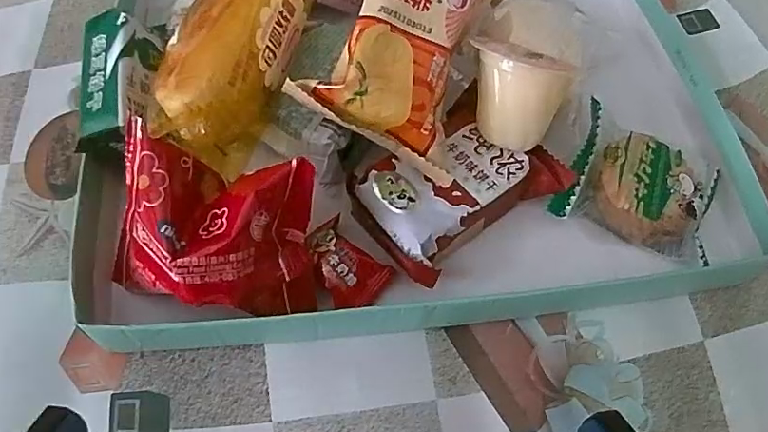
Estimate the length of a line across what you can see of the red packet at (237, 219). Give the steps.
Actual span ≈ 6.3 cm
Endpoints: (124, 209), (308, 226)
Span in the image = √((308 - 124)² + (226 - 209)²) = 185 px
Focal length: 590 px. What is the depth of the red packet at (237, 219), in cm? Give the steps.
Distance = focal length × actual span / span in the image = 590 × 6.3 / 185 = 20.1 cm
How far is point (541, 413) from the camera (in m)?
0.203
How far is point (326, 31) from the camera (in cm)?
25.2
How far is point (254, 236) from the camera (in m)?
0.185
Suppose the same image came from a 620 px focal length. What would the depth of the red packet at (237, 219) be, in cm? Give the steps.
Distance = focal length × actual span / span in the image = 620 × 6.3 / 185 = 21.1 cm
